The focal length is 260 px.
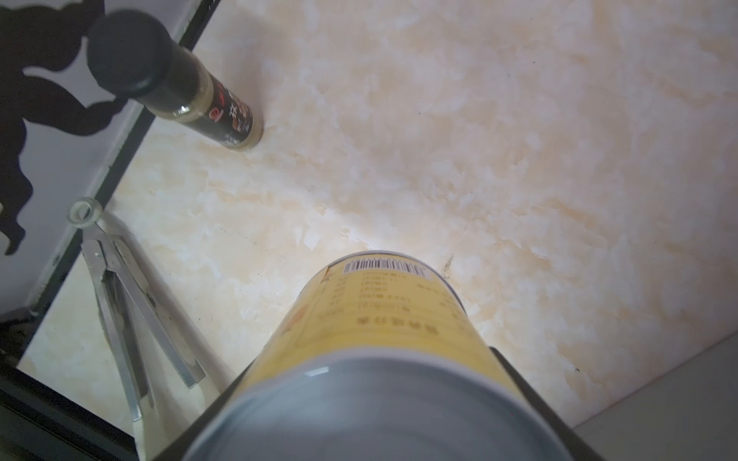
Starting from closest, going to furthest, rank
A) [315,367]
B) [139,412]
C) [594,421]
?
[315,367] < [139,412] < [594,421]

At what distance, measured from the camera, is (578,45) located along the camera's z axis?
0.783ft

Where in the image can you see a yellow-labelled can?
(379,319)

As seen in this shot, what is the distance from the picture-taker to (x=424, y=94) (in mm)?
234

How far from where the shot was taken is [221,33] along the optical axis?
233 millimetres

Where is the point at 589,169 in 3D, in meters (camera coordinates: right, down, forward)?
(0.197, -0.043, 0.235)

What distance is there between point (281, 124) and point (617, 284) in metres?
0.331

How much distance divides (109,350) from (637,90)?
0.519 metres

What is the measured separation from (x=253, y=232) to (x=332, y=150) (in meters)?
0.097

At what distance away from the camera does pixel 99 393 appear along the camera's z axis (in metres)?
0.221

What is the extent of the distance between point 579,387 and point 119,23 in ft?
1.300

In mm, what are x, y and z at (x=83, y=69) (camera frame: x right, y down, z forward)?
(-257, -124, 228)

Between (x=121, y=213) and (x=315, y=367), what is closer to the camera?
(x=315, y=367)

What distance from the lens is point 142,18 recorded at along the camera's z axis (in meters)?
0.126

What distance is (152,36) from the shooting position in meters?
0.126

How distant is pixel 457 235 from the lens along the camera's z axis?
231 mm

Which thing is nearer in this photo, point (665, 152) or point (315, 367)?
point (315, 367)

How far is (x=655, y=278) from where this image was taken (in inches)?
9.18

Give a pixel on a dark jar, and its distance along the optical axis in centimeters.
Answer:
[176, 80], 13.5 centimeters
